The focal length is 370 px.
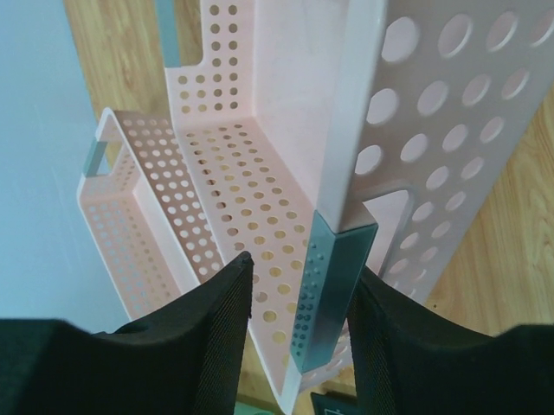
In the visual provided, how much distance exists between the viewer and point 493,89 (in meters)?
0.097

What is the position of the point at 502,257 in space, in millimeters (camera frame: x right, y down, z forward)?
(155, 34, 246)

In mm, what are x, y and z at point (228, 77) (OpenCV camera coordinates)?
(-43, -119, 346)

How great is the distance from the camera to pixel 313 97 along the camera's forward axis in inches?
10.43

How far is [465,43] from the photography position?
8.1 centimetres

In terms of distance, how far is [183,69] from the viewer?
13.03 inches

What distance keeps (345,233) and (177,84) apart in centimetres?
28.7

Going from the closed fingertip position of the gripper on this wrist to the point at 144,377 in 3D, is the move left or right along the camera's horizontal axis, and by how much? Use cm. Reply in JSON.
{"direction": "left", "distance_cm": 2.6}

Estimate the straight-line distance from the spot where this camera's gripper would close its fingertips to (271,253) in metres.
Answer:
0.108

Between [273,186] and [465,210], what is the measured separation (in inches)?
7.11

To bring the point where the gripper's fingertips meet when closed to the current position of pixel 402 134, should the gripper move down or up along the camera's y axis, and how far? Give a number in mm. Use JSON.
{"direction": "up", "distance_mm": 38}

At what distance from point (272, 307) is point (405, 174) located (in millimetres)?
144

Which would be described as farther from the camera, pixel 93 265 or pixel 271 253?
pixel 93 265

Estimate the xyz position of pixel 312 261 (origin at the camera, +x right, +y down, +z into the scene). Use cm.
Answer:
(1.1, 1.6, 10.9)

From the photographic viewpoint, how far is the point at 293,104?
0.962 ft

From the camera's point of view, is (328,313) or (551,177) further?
(551,177)

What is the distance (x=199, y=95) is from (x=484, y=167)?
0.916 feet

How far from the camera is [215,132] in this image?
14.02 inches

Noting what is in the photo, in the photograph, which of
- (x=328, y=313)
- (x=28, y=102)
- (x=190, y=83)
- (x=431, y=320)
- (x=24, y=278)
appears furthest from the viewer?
(x=28, y=102)

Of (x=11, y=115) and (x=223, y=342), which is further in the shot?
(x=11, y=115)

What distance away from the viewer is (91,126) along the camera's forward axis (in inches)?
26.16

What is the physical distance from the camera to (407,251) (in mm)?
140

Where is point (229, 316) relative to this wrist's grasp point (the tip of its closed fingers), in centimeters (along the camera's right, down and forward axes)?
(-2.0, 0.8, -5.4)

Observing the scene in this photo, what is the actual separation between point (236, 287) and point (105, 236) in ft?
1.655

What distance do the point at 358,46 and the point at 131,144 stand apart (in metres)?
0.390

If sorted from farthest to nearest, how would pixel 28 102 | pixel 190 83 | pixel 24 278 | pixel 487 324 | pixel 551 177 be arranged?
pixel 28 102, pixel 24 278, pixel 190 83, pixel 487 324, pixel 551 177

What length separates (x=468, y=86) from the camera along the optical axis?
0.301 feet
